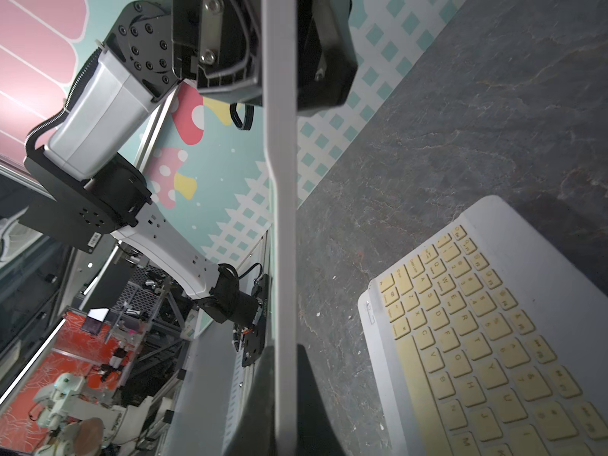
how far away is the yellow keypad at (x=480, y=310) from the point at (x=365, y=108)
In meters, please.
Approximately 0.561 m
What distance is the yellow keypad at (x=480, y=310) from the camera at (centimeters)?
Approximately 20.3 cm
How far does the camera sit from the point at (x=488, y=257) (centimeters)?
Approximately 21.5 cm
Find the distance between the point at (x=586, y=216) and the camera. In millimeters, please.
Approximately 205 mm
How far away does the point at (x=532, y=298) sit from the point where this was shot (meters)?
Approximately 0.182 m
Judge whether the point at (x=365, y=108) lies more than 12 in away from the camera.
Yes
